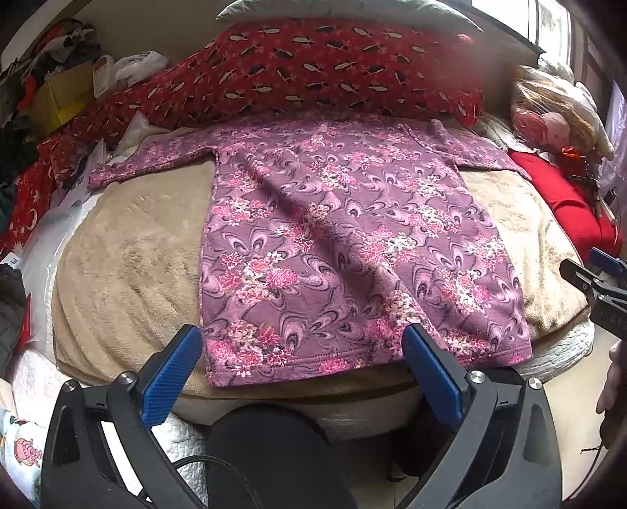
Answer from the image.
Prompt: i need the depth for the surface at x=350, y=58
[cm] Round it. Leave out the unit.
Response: 42

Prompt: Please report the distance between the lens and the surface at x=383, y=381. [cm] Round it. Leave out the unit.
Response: 18

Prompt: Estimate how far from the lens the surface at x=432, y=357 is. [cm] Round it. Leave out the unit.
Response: 8

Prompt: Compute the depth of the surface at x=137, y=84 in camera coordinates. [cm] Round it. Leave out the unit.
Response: 39

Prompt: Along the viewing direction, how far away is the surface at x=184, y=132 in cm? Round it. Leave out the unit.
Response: 50

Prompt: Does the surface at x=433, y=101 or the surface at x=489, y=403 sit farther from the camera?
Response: surface at x=433, y=101

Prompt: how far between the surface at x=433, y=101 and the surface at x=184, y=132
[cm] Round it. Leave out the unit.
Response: 66

